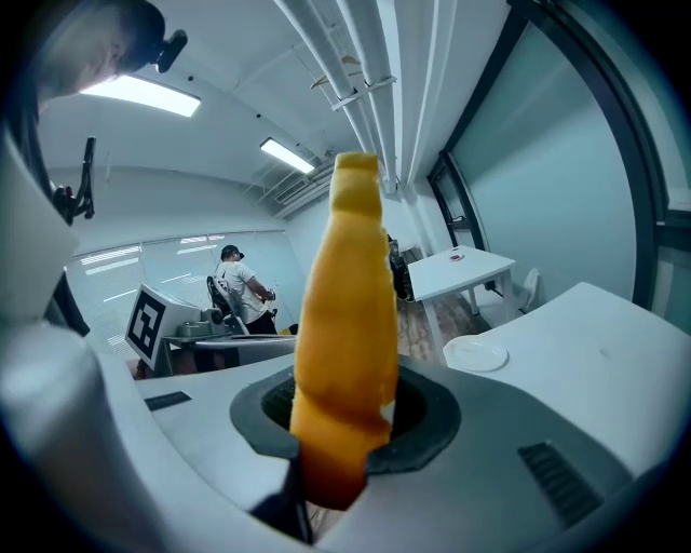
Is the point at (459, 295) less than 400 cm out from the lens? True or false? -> true
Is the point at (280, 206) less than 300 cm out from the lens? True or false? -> false
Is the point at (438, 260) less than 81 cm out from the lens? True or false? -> false
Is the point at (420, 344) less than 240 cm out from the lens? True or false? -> true
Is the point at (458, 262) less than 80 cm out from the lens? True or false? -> false
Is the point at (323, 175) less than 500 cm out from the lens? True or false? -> true
